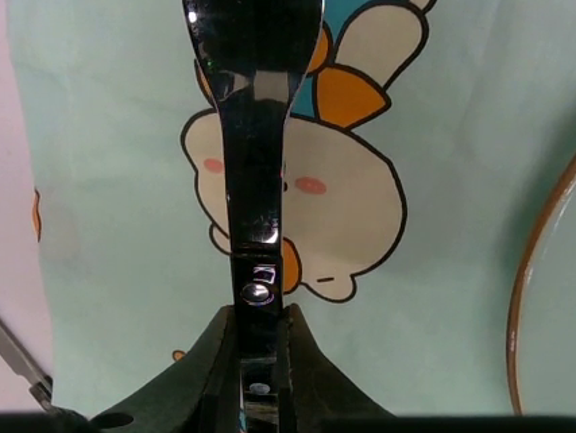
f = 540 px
Straight-line distance, the fork @ (251, 54) to point (449, 33): 5.4 centimetres.
The fork @ (251, 54) appears at a camera distance of 9.9 centimetres.
The distance from the camera to point (437, 3) is 12.5 centimetres.
Measured from the camera, the closer of point (221, 0) and point (541, 410) is point (221, 0).
Of point (320, 239) and point (449, 33), the camera is farther from point (320, 239).
Looking at point (224, 231) and point (166, 422), the camera sits closer to point (166, 422).
